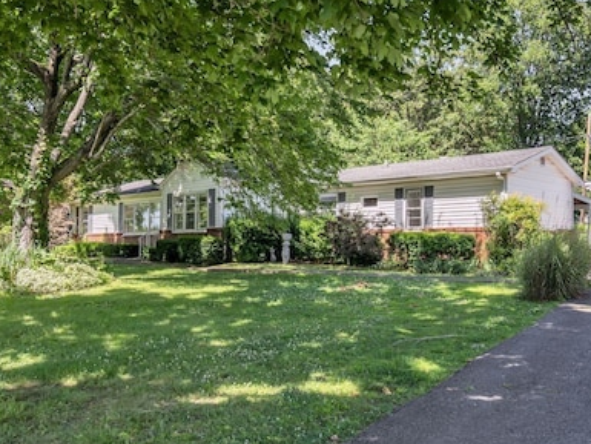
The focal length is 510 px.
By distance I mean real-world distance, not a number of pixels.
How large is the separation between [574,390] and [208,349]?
409 centimetres

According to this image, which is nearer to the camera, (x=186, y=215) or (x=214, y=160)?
(x=214, y=160)

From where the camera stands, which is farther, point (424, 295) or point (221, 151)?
point (221, 151)

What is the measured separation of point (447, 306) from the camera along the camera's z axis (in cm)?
921

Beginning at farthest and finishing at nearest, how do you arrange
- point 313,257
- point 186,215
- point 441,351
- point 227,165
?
point 186,215 > point 313,257 > point 227,165 > point 441,351

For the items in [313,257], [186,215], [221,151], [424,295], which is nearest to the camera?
[424,295]

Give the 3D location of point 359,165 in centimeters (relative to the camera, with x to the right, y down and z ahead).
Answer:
(438, -376, 3429)

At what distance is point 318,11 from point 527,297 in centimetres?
831

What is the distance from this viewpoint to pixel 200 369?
215 inches

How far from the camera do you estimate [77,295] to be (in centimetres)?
1159

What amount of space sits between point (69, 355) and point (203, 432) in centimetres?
321

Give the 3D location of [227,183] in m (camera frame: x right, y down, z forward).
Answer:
(-1.90, -1.08, 15.14)

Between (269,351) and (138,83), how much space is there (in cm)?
604

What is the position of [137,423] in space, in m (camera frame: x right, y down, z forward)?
(-1.20, 1.54, 3.99)

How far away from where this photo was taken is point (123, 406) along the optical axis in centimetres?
440

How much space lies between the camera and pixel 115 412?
4.26m

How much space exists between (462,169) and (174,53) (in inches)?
557

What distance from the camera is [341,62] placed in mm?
3662

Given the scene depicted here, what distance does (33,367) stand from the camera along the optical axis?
5.75 metres

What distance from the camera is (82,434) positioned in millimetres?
3823

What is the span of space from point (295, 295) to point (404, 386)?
650 centimetres

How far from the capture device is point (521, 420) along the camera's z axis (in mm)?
3747

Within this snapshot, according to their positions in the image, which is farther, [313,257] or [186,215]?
[186,215]
